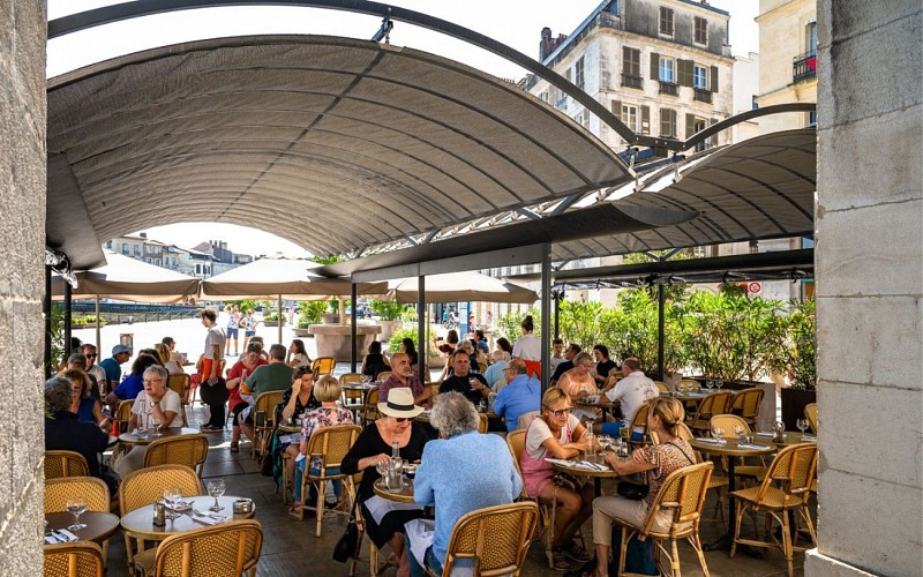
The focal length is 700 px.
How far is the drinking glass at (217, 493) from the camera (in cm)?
440.6
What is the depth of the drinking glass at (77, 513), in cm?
402.0
